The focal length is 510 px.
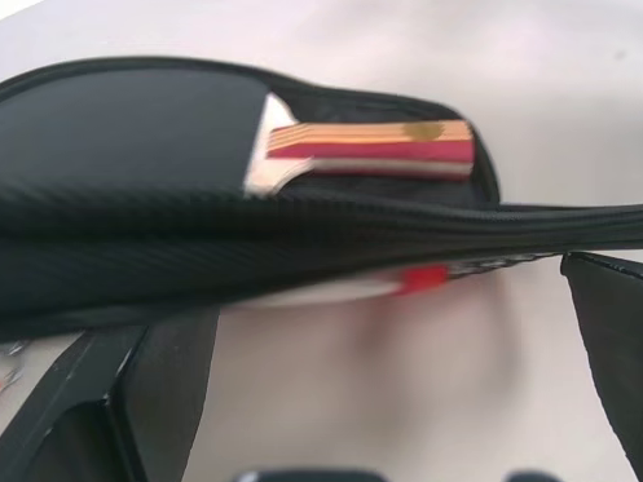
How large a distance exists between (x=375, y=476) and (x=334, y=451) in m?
0.124

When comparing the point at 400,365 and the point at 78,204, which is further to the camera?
the point at 400,365

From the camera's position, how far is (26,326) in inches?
2.64

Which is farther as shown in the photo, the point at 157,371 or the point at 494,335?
the point at 494,335

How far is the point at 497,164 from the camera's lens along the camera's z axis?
0.936ft

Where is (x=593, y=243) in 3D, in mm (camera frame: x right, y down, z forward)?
(55, 1, 101)

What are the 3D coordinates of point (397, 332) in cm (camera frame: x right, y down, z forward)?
(3.0, 3.6, 20.0)

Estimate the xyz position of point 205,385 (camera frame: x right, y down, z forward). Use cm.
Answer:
(-2.1, 2.7, 9.8)

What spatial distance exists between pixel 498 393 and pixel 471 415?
0.014 m

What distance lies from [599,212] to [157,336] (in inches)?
3.42

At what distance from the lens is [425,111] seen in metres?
0.290

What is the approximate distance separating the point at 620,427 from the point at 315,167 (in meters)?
0.185

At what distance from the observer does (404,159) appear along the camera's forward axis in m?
0.244

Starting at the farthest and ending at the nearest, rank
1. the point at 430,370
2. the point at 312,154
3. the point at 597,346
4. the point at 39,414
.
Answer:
the point at 312,154, the point at 430,370, the point at 597,346, the point at 39,414

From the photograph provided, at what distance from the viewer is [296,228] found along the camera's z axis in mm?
76

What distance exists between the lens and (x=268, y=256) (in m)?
0.074

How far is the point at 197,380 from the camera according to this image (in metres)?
0.093

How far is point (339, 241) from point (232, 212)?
17 mm

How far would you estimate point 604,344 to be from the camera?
0.087 meters

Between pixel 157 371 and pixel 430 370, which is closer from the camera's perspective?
pixel 157 371

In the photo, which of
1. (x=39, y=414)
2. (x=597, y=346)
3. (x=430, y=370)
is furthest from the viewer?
(x=430, y=370)

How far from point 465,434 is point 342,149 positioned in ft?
0.448

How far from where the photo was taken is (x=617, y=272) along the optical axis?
8.4 centimetres
